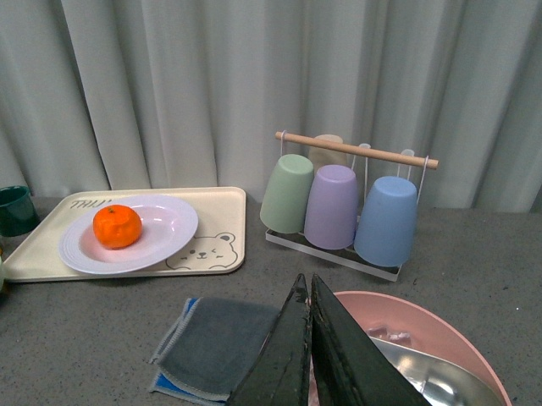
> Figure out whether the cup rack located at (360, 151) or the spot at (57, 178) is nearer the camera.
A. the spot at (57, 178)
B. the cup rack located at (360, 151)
B.
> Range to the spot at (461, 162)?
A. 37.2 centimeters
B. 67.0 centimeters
B.
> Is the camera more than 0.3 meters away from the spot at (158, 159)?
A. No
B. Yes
B.
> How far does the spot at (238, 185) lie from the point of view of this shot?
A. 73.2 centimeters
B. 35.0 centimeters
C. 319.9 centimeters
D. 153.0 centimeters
A.
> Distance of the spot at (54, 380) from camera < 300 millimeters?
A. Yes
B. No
B.
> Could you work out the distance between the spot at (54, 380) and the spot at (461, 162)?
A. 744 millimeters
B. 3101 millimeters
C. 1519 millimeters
A.
